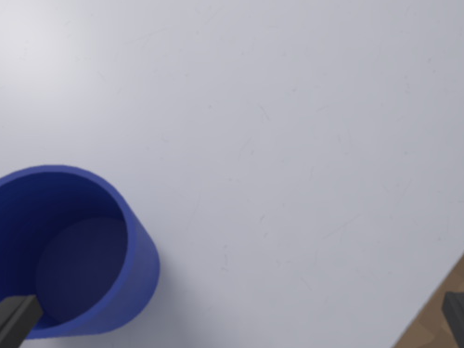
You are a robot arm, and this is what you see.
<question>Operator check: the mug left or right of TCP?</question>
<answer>left</answer>
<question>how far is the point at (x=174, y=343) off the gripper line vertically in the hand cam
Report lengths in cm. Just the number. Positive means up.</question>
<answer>-10.9</answer>
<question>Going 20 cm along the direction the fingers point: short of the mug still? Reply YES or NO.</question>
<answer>NO</answer>
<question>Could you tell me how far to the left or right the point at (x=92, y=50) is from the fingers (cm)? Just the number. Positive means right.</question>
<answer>-11.8</answer>
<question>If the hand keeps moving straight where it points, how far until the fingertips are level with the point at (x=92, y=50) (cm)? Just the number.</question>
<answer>20.5</answer>
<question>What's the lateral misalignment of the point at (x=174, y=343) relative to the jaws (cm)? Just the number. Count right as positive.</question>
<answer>-4.9</answer>
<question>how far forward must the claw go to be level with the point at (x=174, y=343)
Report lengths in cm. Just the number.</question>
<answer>7.5</answer>
